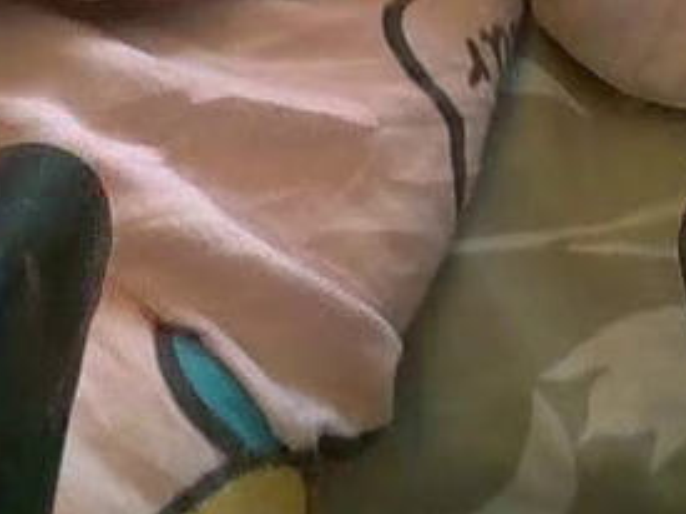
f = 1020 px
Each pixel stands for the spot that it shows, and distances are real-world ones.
Query: So how far is point x=26, y=500 from point x=225, y=73?
Result: 13.8 centimetres.
Query: Is point x=527, y=11 nearer the camera than point x=26, y=500, or is it the reverse?
Result: Point x=26, y=500.
Query: Does point x=170, y=480 or point x=669, y=425 sit farther from the camera?
Result: Point x=669, y=425.
